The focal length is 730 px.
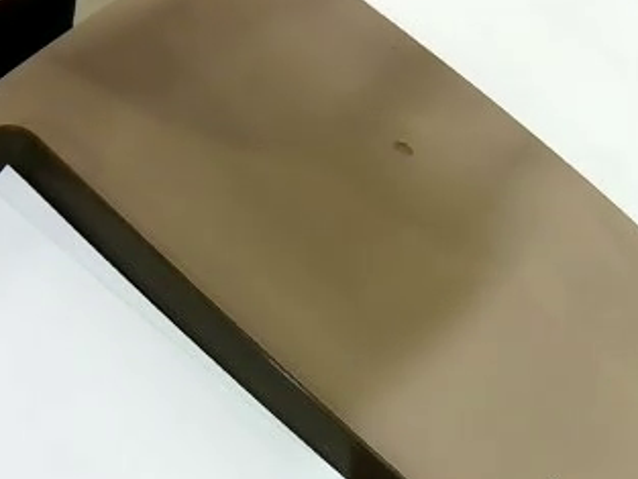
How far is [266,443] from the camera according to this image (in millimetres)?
437

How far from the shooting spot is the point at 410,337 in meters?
0.503

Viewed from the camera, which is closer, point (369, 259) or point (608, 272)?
point (369, 259)

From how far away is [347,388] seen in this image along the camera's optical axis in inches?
18.56

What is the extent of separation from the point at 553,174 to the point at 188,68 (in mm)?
316

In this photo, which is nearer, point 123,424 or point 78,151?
point 123,424

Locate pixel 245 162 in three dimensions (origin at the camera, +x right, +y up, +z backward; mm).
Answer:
(-52, 55, -516)

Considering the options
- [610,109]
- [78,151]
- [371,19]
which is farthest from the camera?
[371,19]

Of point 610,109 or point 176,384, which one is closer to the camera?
point 610,109

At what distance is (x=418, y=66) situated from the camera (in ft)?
1.999

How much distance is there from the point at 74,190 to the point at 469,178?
0.996ft

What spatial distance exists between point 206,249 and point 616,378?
337 millimetres

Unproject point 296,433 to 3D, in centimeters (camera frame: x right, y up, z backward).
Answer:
(-1.4, -12.0, -44.5)

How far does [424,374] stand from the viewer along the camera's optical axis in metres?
0.495

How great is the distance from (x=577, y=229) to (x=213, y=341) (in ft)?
1.081

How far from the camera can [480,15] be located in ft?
1.073

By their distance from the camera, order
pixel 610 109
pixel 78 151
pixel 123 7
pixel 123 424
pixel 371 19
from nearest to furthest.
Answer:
pixel 610 109, pixel 123 424, pixel 78 151, pixel 123 7, pixel 371 19

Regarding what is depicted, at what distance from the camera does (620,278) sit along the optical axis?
0.592 metres

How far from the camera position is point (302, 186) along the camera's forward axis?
0.522m

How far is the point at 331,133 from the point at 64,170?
0.661 feet

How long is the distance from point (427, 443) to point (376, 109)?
0.855ft

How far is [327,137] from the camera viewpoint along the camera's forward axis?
54.7cm

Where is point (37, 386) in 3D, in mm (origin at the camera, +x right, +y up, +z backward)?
(-167, -84, -406)
